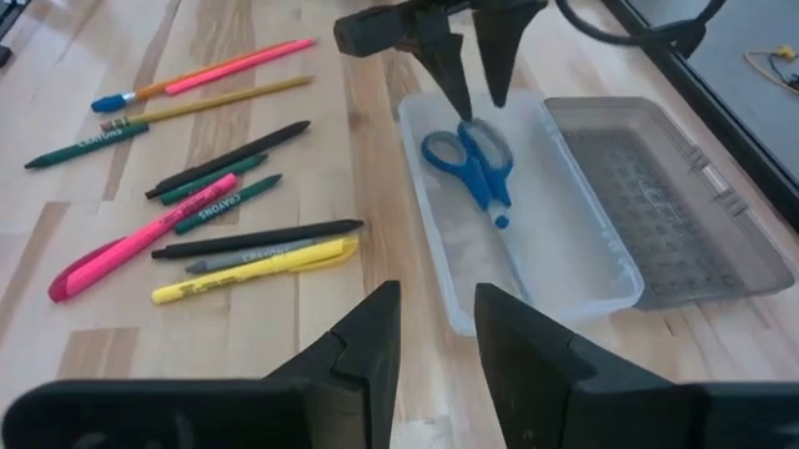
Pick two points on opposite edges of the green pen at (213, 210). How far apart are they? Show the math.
Actual size ≈ 8.7 cm
Edge pixels: (174, 231), (281, 176)
Apparent size = sqrt((281 - 174)^2 + (231 - 176)^2) = 120 px
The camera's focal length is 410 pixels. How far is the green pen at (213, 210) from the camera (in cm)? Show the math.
Distance from the camera = focal length * actual size / apparent size = 410 * 8.7 / 120 = 29.7 cm
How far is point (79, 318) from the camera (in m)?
0.245
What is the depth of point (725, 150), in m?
0.431
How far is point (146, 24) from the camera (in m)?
0.426
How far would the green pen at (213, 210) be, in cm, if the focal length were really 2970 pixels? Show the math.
Distance from the camera = focal length * actual size / apparent size = 2970 * 8.7 / 120 = 215.3 cm
